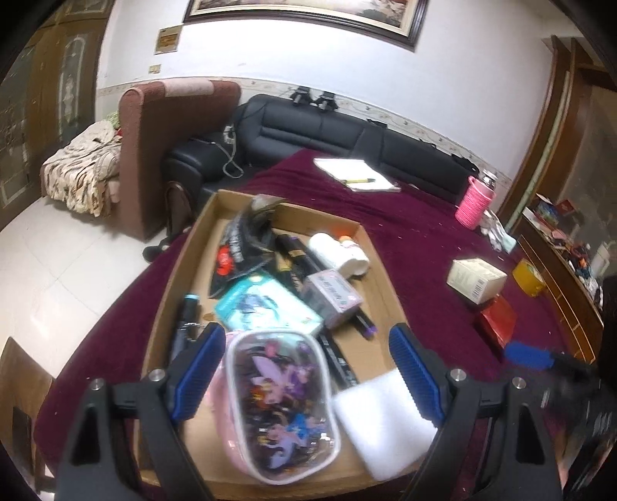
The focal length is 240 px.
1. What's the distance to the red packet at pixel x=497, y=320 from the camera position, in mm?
256 millimeters
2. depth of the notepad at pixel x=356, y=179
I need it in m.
0.564 meters
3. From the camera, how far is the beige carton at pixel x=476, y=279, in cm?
29.4 centimeters
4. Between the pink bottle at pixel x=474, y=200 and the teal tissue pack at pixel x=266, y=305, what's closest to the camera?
the teal tissue pack
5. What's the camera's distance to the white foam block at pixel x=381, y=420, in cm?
12.1 centimeters
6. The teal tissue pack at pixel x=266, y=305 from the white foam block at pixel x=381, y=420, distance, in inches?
4.7 inches
